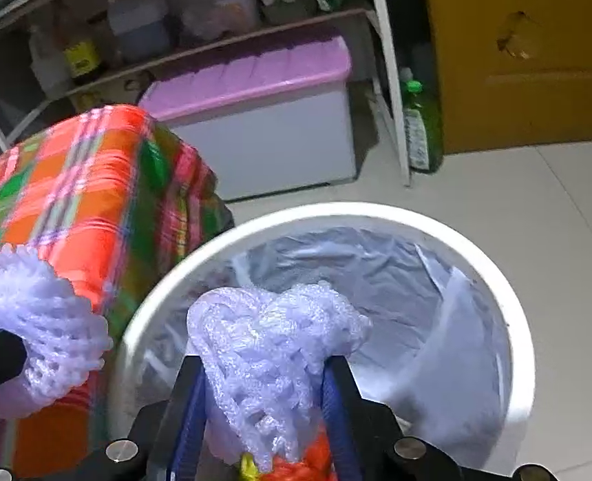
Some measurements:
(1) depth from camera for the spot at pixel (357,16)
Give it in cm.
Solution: 109.1
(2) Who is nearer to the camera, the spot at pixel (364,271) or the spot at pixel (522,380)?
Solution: spot at pixel (522,380)
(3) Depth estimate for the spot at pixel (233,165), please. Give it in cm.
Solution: 104.1
